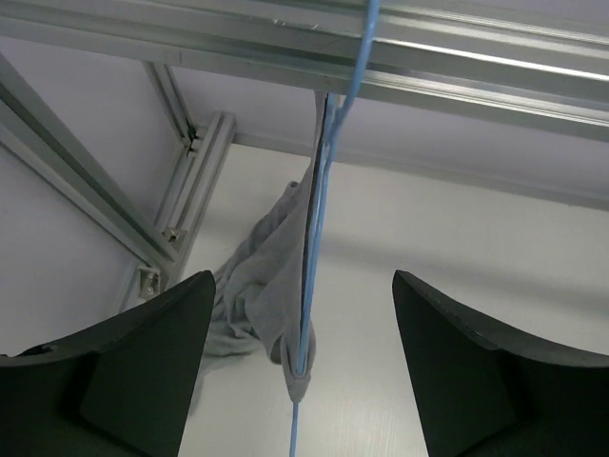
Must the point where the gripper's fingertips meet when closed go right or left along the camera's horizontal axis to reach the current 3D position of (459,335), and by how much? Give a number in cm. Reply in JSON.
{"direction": "right", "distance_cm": 3.7}

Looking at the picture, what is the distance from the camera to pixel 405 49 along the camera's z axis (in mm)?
134

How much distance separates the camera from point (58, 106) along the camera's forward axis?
1.338ft

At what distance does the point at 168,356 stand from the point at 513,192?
0.73 meters

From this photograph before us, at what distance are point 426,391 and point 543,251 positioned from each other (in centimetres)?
65.7

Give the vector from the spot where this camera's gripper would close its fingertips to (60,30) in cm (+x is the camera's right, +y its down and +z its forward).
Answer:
(-10.4, -10.5, 1.0)

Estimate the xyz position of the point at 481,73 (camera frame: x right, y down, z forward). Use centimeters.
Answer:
(6.5, -6.0, 13.7)

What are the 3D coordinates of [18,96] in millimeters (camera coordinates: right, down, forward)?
(-199, -95, 255)

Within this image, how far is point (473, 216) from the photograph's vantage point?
0.67 m

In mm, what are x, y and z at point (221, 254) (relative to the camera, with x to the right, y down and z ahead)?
(-144, 34, 629)

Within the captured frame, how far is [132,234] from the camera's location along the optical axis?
43.4cm

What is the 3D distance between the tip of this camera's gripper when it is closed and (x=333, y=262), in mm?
481

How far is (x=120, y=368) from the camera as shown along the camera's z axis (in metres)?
0.08

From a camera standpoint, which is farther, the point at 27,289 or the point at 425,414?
the point at 27,289

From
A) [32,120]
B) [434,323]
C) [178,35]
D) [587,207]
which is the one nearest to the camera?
[434,323]

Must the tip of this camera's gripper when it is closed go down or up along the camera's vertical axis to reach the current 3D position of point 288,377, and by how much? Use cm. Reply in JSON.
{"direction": "down", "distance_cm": 7.7}

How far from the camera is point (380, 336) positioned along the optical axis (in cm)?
58.2

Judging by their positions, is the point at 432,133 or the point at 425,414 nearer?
the point at 425,414

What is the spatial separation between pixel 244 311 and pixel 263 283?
0.05m

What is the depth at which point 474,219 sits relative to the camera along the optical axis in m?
0.67

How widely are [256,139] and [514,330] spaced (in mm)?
684

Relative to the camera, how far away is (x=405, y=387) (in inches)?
21.76

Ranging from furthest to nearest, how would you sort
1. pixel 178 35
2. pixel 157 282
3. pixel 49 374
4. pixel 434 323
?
pixel 157 282, pixel 178 35, pixel 434 323, pixel 49 374

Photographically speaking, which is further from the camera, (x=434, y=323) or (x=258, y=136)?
(x=258, y=136)

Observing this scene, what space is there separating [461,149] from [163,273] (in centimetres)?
53.6

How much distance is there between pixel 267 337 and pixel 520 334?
16.52 inches

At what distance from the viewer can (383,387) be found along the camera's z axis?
552 millimetres
